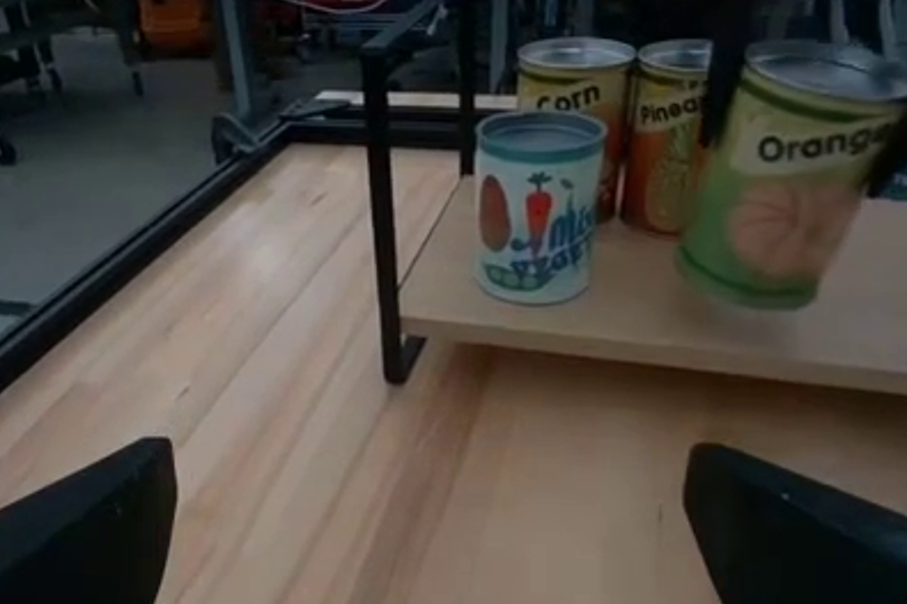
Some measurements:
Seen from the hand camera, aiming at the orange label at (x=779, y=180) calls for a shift up.
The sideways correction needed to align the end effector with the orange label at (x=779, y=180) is 14.8 centimetres to the right.
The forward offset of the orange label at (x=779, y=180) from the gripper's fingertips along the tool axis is 20.5 centimetres.
